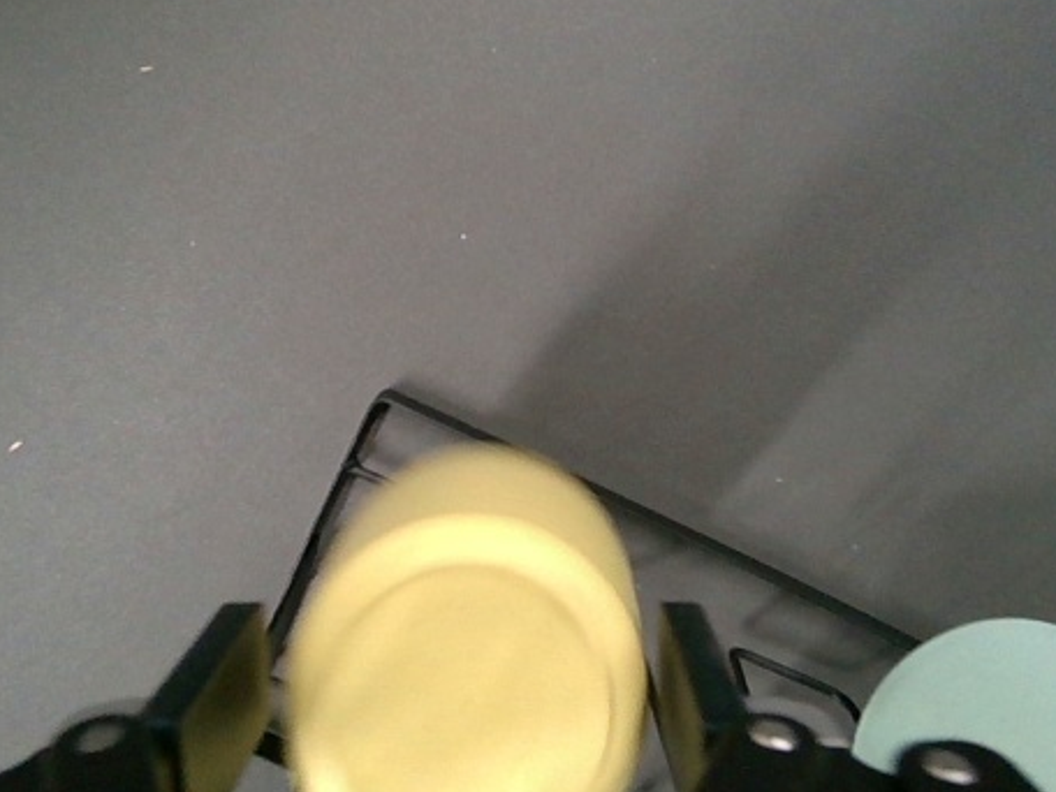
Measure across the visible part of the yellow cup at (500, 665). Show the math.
Real size ≈ 6.1 cm
Edge pixels: (286, 665), (644, 665)
Size in pixels = 644 − 286 = 358 px
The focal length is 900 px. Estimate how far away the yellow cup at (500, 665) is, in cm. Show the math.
Distance = focal length × real size / size in pixels = 900 × 6.1 / 358 = 15.3 cm
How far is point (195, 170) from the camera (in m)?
0.284
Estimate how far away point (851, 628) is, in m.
0.308
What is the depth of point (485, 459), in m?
0.180
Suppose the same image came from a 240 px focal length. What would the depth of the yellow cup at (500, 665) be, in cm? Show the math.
Distance = focal length × real size / size in pixels = 240 × 6.1 / 358 = 4.1 cm
